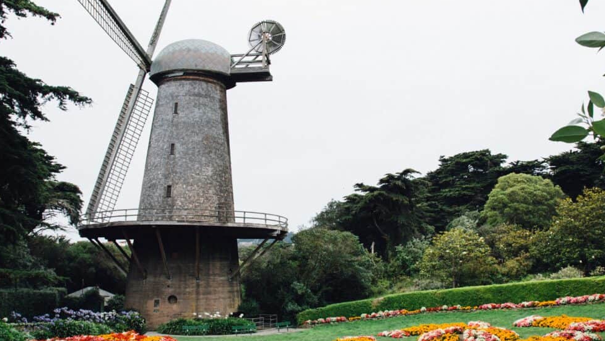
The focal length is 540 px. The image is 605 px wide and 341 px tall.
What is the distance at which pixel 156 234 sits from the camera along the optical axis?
24.5 m

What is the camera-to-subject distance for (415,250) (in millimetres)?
35022

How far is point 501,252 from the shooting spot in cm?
3172

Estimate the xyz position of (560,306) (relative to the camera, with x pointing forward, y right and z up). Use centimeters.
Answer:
(2018, 972, -514)

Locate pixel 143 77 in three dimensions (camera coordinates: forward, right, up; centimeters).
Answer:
(2869, -843, 496)

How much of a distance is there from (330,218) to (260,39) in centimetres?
1929

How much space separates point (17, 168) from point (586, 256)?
26580 mm

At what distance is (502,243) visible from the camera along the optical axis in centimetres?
3179

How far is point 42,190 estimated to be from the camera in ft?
43.1

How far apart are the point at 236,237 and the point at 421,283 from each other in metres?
10.8

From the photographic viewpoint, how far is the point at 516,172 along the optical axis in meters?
47.6

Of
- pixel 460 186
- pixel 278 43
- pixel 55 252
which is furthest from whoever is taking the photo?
pixel 460 186

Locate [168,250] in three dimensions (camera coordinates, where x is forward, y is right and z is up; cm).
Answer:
(2519, -619, -373)

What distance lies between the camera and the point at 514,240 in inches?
1235

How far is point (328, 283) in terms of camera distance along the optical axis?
31.6 metres

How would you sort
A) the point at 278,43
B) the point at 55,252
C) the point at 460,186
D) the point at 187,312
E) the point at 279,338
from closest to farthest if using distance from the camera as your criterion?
the point at 279,338
the point at 187,312
the point at 278,43
the point at 55,252
the point at 460,186

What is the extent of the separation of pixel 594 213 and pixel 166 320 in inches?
876

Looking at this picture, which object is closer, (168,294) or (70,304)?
(168,294)

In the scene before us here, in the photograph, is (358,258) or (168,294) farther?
(358,258)

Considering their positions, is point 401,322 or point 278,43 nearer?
point 401,322

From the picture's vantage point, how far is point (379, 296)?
29.4m

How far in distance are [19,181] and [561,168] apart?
40.3 metres

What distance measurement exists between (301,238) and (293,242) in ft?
1.91
